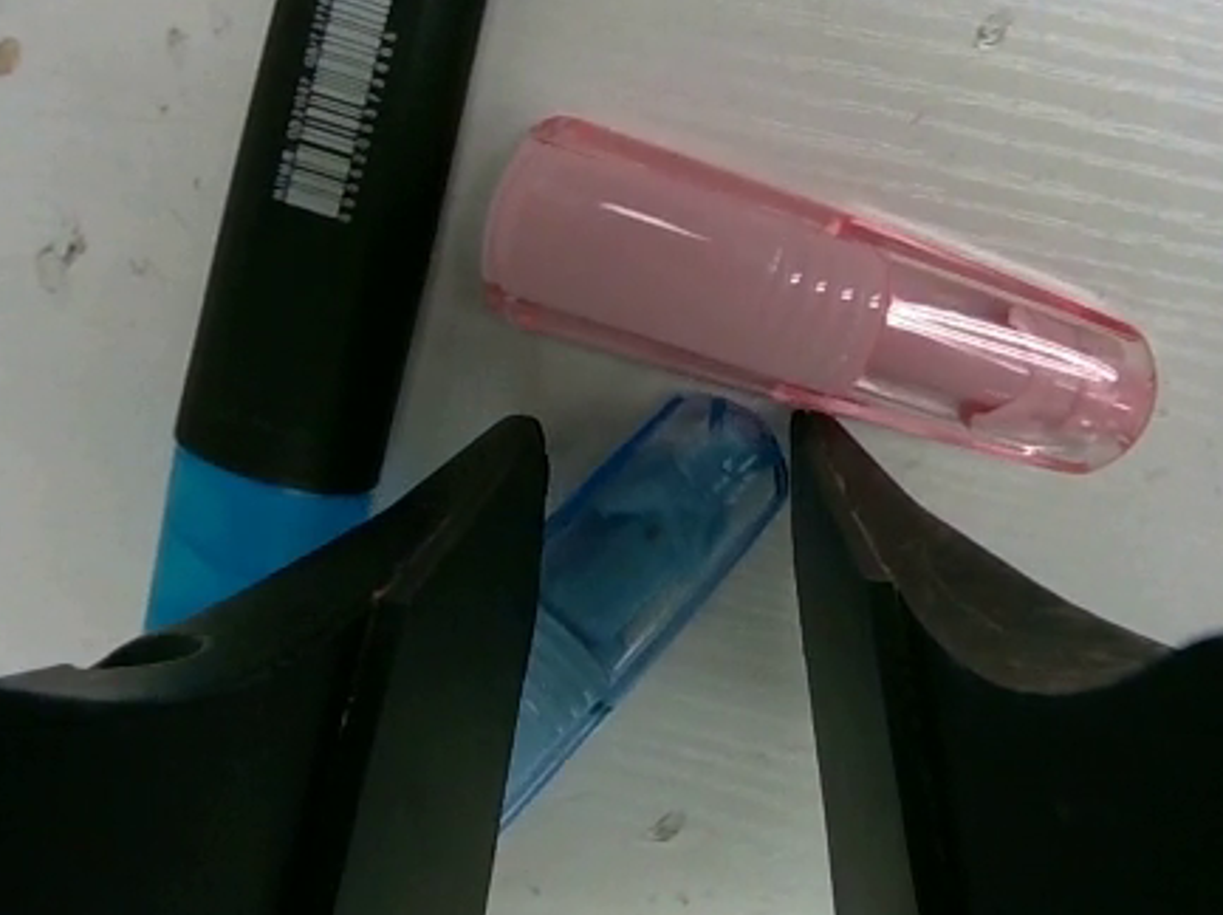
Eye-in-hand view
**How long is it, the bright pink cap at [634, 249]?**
8 cm.

